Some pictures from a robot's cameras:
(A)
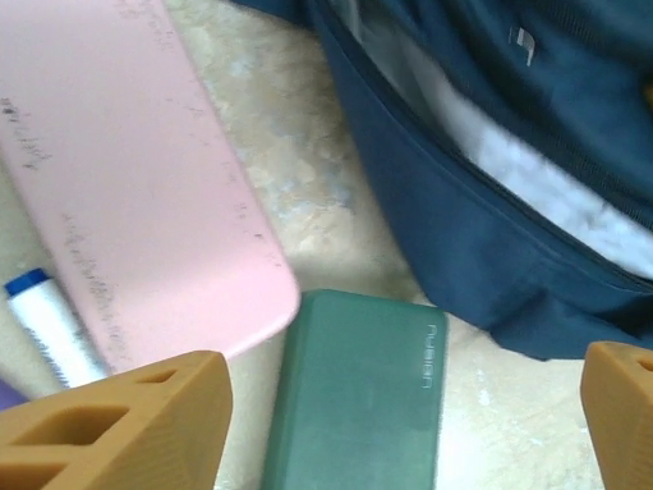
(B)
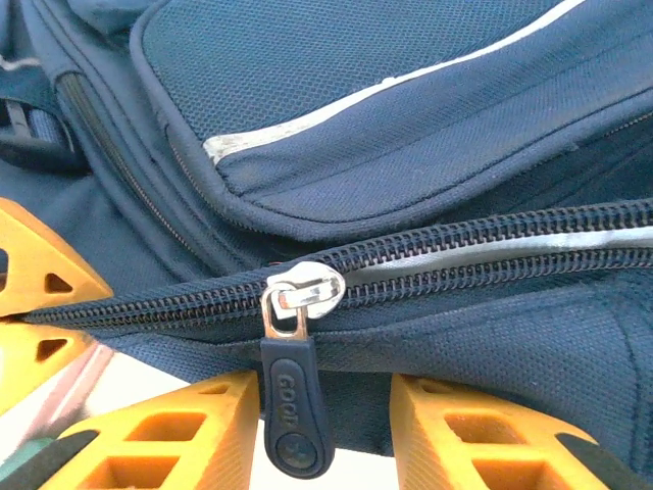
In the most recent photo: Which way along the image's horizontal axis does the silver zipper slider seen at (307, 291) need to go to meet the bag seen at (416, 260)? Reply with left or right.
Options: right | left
right

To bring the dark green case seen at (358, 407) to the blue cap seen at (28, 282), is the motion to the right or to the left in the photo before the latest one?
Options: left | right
left

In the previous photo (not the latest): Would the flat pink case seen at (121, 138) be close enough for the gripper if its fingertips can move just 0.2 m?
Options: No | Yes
Yes

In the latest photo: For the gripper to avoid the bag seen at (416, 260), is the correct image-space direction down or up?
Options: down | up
down

